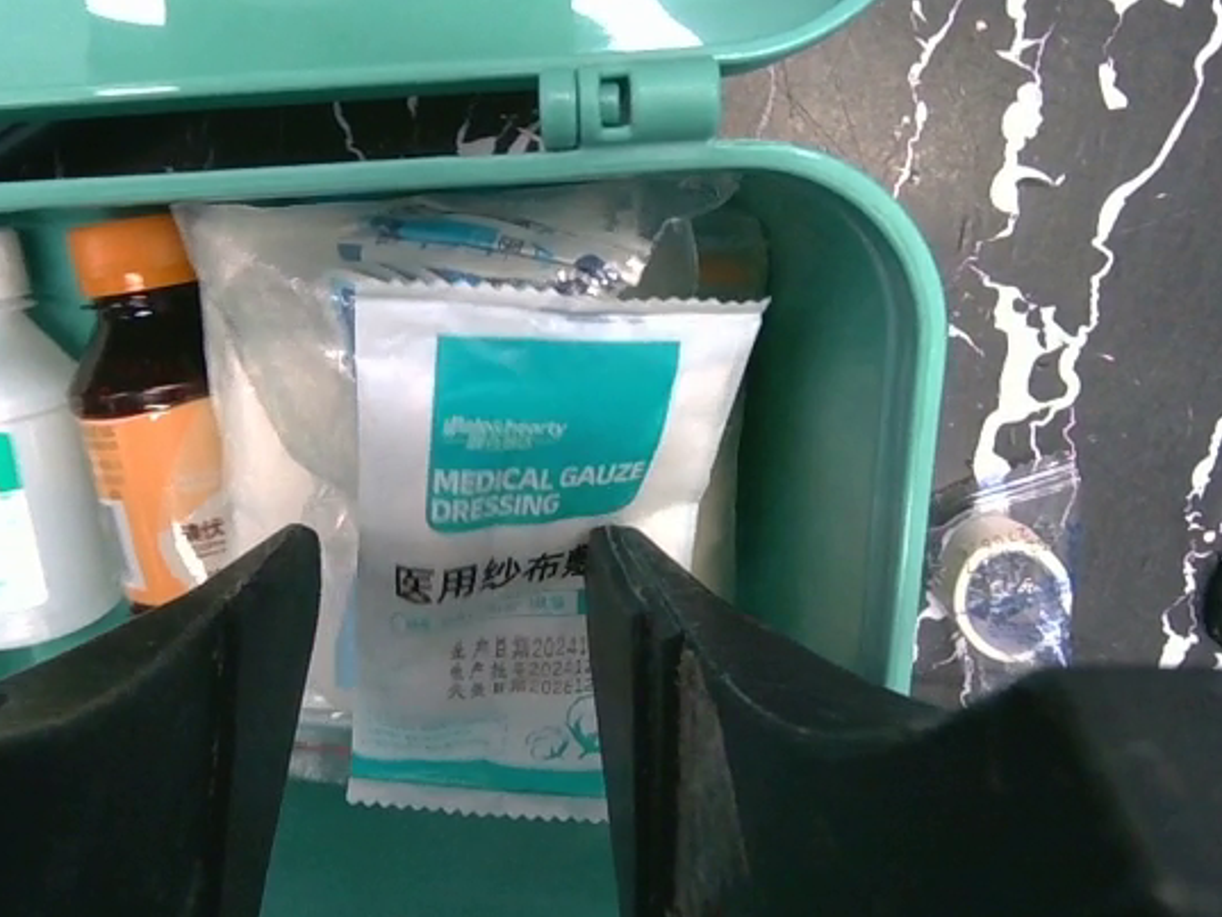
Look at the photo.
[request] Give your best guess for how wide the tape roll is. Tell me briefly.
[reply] Approximately 2.8 cm.
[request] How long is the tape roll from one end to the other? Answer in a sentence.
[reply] It measures roughly 4.0 cm.
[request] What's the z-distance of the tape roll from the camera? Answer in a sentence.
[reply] The tape roll sits about 22.2 cm away.
